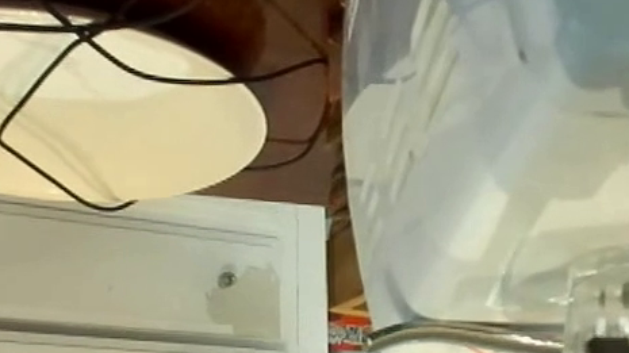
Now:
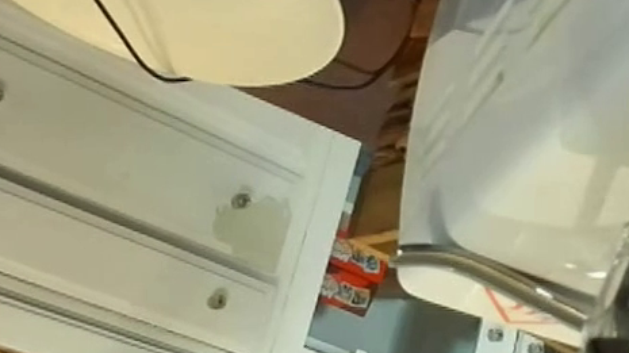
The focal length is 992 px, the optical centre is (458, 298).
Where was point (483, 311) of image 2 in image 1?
out of view
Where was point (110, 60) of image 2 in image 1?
[60, 184]
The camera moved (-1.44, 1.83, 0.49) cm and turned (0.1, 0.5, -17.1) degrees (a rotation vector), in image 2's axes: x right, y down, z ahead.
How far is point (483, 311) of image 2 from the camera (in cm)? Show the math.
Match in image 1: out of view, so can't triangulate
Estimated depth ≈ 35.5 cm
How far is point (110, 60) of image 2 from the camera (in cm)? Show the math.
Match in image 1: (60, 184)
Lens distortion: small
Corrected for the turn = (60, 184) rotated by (-0.1, -0.5, 17.1) degrees = (101, 72)
Parallax in y = 72 - 60 = 12 px
Pixels from centre = 72 - 298 = -226 px
Depth = (focal length * move down - pixels from centre * move ahead) / parallax = (992 * 1.83 - (-226) * 0.49) / 12 = (1815.36 - (-110.74)) / 12 = 1926.1 / 12 = 160.5 cm
